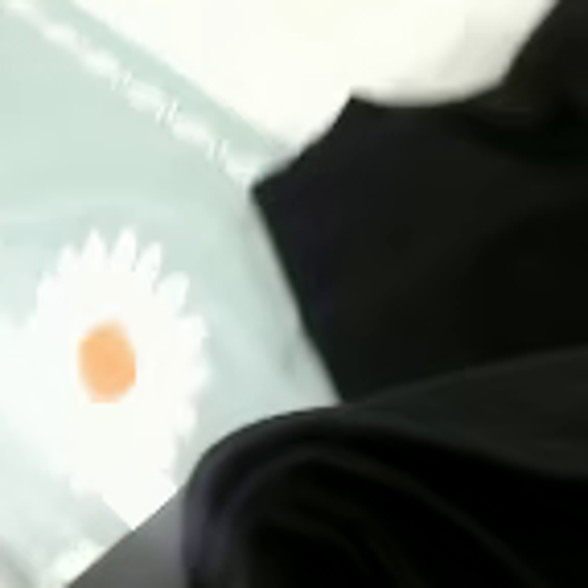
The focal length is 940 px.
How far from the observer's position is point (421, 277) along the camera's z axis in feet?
1.164

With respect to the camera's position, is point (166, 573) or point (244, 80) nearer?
point (166, 573)

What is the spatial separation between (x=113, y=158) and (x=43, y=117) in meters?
0.056

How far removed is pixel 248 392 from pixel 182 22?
169mm

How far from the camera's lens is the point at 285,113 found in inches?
15.53

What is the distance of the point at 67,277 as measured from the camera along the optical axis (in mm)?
465

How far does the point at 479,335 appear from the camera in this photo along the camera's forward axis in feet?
1.128

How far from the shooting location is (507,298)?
1.115ft

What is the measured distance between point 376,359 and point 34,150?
0.735 feet

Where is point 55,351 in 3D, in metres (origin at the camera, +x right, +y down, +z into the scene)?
(-0.121, 0.029, 0.469)

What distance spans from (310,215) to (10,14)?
0.223 m

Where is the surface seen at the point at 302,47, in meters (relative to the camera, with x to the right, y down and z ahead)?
(0.003, -0.101, 0.391)

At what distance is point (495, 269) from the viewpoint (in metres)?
0.342

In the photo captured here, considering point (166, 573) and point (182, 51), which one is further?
point (182, 51)

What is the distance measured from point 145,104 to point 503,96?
17.0 centimetres

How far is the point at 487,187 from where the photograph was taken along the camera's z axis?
1.133 feet

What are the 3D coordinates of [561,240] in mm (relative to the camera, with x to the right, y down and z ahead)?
(91, -18, 334)

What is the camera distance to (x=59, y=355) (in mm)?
467

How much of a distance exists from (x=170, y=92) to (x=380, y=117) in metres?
0.111

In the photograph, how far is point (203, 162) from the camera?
0.418m
